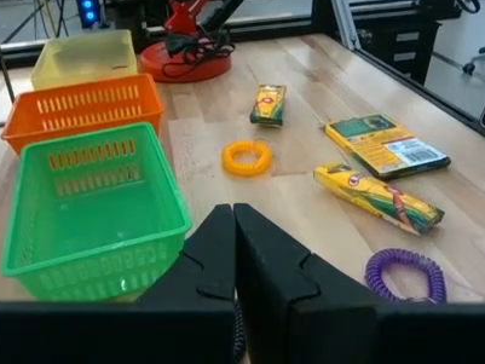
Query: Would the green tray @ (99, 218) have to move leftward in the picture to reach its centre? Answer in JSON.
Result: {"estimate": "no"}
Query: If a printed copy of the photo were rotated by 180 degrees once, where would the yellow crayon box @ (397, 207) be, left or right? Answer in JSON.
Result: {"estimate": "left"}
